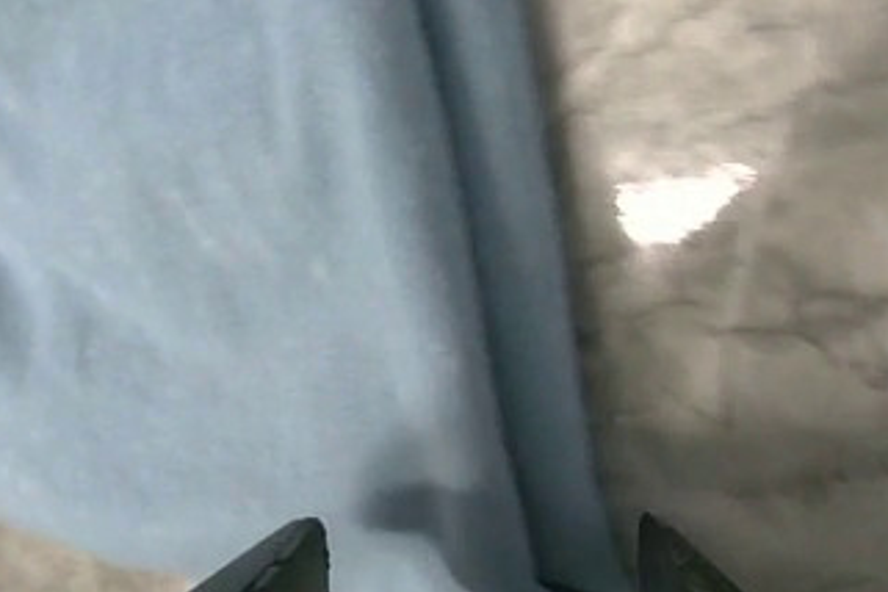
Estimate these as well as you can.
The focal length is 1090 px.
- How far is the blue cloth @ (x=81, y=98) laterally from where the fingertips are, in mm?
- left: 63 millimetres
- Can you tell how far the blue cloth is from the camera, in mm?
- 168 millimetres
